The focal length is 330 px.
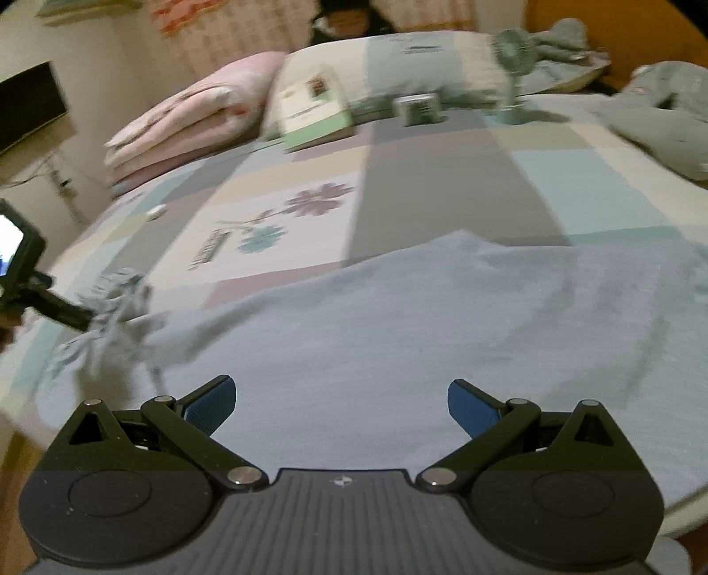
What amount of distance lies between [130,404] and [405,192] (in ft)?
1.395

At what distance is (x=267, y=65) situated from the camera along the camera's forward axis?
3.033ft

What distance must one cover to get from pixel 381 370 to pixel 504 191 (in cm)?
28.7

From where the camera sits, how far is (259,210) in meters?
0.523

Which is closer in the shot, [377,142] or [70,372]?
[70,372]

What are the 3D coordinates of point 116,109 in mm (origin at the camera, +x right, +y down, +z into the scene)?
(-1646, -1409, 1634)

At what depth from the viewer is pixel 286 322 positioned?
30.1 centimetres

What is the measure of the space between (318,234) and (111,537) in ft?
1.307

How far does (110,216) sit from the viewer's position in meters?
0.972

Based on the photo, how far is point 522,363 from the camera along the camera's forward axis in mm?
202

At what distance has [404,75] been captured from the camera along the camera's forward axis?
25.02 inches

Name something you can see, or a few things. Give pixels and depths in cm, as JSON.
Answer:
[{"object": "grey garment", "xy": [398, 354], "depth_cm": 24.3}, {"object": "pillow", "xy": [398, 58], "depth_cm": 63.5}, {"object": "person", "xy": [349, 22], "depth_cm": 89.9}, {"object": "bed", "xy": [442, 194], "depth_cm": 39.3}]

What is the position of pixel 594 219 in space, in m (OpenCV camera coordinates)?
(0.282, -0.095, 0.282)

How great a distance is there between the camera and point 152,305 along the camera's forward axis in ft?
1.355

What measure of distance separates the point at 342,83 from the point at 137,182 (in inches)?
39.50

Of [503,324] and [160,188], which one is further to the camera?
[160,188]

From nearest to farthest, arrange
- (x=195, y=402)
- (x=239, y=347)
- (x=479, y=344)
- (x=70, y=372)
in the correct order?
1. (x=195, y=402)
2. (x=479, y=344)
3. (x=239, y=347)
4. (x=70, y=372)

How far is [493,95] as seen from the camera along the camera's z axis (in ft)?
1.869
